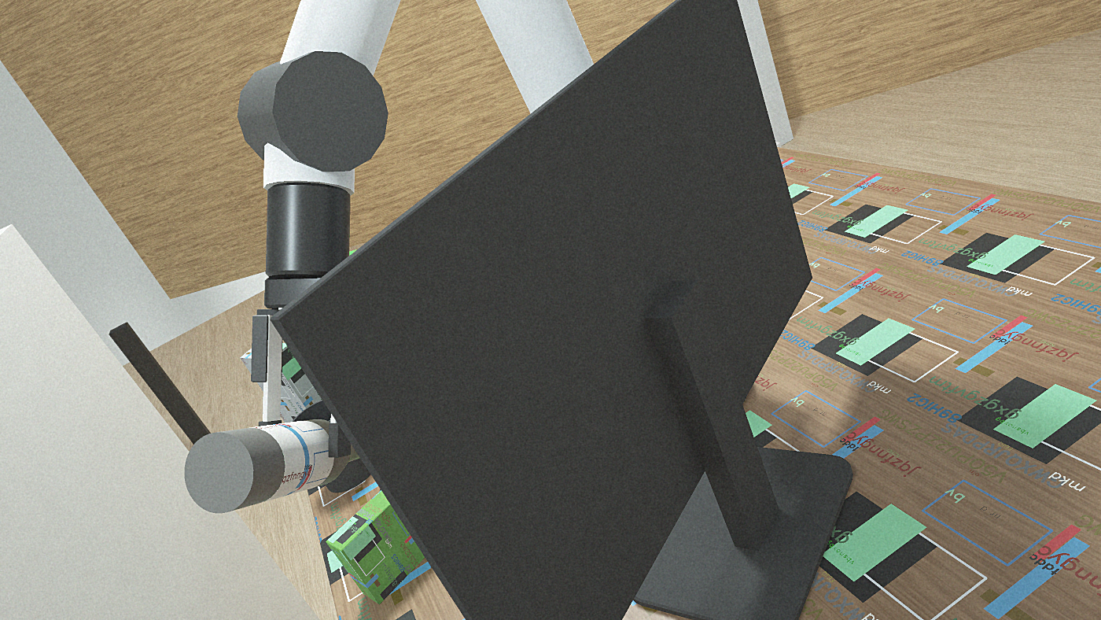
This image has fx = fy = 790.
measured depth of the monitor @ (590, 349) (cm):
58.3
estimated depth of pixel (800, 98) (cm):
425.2
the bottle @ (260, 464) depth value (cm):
58.8
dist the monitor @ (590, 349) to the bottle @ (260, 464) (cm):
26.1
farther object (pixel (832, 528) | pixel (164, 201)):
pixel (164, 201)
